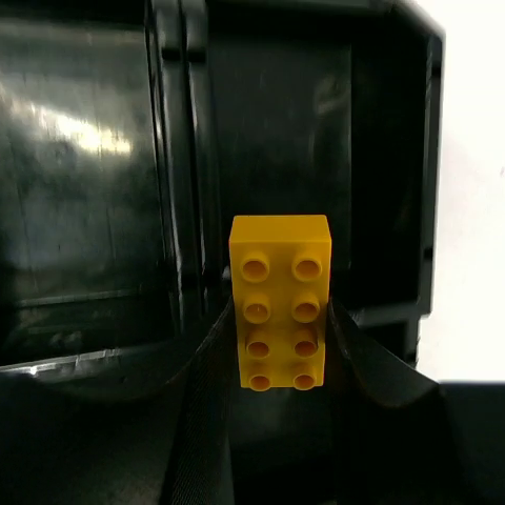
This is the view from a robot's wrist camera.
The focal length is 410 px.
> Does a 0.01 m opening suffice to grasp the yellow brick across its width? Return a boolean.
false
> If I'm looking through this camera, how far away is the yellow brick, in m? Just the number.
0.134
